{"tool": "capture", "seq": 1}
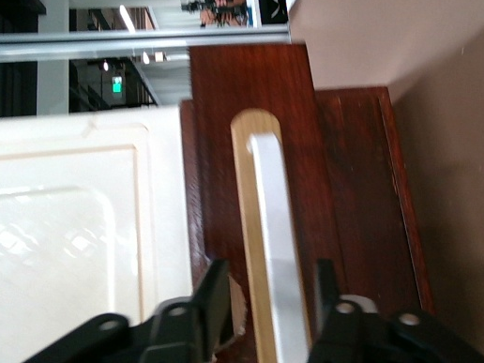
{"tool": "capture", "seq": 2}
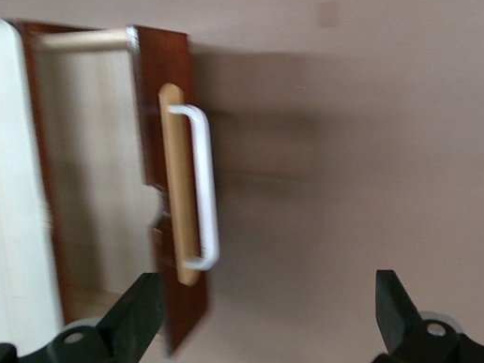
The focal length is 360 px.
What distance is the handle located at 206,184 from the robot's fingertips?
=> 20.4 cm.
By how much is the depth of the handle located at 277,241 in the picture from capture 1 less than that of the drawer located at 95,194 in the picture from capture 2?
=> 23.2 cm.
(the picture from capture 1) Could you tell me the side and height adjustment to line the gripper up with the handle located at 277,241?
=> 0.4 cm to the right / 0.1 cm up.
